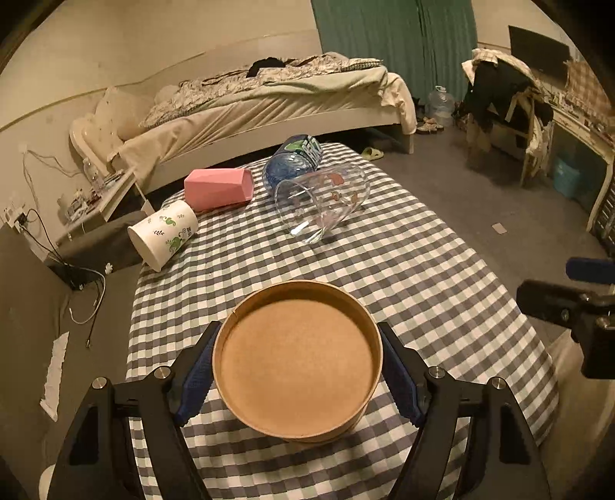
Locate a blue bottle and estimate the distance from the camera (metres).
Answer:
(294, 160), 0.285 metres

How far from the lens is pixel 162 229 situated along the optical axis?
247 millimetres

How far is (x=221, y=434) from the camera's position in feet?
0.454

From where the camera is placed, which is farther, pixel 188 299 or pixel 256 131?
pixel 256 131

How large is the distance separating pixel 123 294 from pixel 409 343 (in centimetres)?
72.7

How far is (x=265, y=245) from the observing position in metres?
0.268

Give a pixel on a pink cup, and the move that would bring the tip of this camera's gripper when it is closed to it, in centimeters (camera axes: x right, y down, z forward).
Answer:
(219, 189), offset (-11.1, -14.0, 18.0)

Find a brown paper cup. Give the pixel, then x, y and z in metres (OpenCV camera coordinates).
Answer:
(298, 362), at (0.000, 0.042, 0.094)

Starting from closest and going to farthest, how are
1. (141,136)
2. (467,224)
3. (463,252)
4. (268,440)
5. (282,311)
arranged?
(282,311) → (268,440) → (463,252) → (467,224) → (141,136)

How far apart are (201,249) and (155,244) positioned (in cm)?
6.5

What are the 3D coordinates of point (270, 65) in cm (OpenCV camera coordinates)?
(-24.0, -165.5, 145.0)

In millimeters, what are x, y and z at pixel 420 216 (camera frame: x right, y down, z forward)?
(148, -58, 258)

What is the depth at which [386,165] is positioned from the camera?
1.372m

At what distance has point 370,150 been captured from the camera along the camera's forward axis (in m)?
1.450

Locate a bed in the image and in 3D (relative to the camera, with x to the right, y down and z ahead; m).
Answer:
(269, 100), at (-0.159, -0.886, 1.061)

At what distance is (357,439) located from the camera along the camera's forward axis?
12.5cm

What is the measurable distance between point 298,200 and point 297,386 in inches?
10.54

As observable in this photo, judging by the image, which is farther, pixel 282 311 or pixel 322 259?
pixel 322 259

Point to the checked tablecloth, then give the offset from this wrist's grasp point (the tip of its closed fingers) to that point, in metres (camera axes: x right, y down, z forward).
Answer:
(423, 269), offset (0.121, -0.029, 0.078)

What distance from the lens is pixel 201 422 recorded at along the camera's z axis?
14.5 cm

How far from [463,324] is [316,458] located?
0.515ft

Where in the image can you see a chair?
(517,100)

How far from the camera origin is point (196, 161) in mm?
1173
